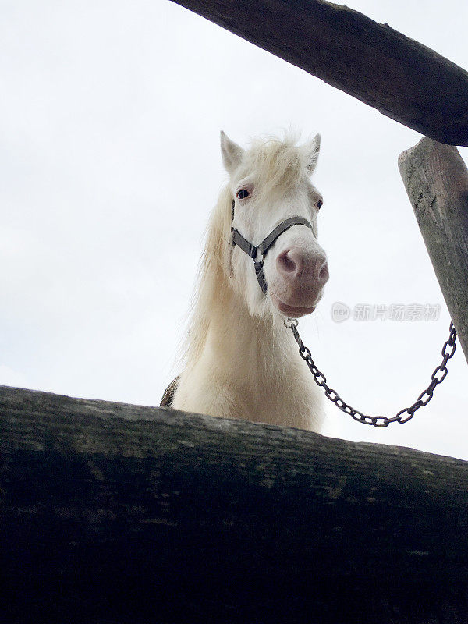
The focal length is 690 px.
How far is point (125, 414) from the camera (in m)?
0.905
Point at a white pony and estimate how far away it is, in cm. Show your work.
Pixel: (250, 300)
Endpoints: (241, 417), (274, 139)
Size in the image = √((274 − 241)² + (417 − 139)²) = 280 px
Actual size ≈ 75.0 cm
Depth = focal length × actual size ÷ size in the image = 690 × 75.0 ÷ 280 = 184.8 cm
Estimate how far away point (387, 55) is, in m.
1.251
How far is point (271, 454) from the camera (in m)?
0.923
